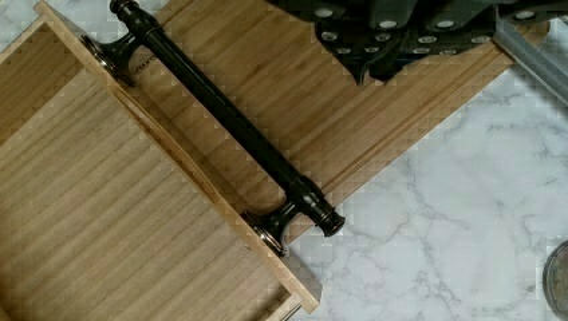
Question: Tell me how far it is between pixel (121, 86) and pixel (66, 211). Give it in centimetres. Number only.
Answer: 17.0

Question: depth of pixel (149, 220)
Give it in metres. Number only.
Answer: 0.434

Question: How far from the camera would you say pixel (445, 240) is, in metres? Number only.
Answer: 0.420

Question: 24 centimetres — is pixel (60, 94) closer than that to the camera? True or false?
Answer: false

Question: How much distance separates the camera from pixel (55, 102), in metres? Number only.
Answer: 0.461

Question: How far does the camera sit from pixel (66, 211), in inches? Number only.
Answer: 17.5

